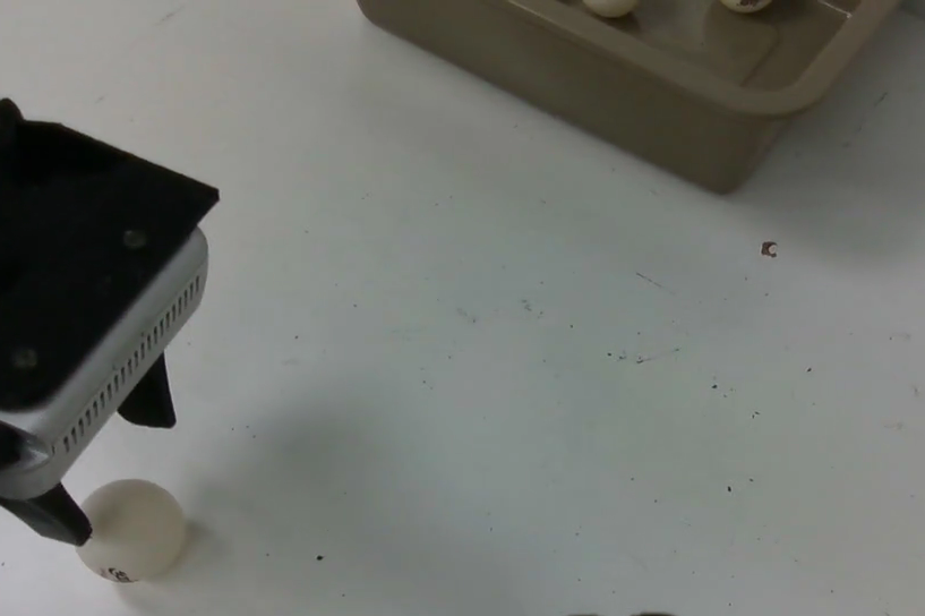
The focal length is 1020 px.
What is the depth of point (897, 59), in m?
0.597
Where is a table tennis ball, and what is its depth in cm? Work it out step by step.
Pixel: (134, 511)
Endpoints: (132, 480), (132, 581)
Span in the image = 581 − 480 = 101 px
Real span ≈ 4.0 cm
Depth = focal length × real span ÷ span in the image = 1020 × 4.0 ÷ 101 = 40.4 cm
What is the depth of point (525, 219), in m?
0.526
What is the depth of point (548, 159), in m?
0.546
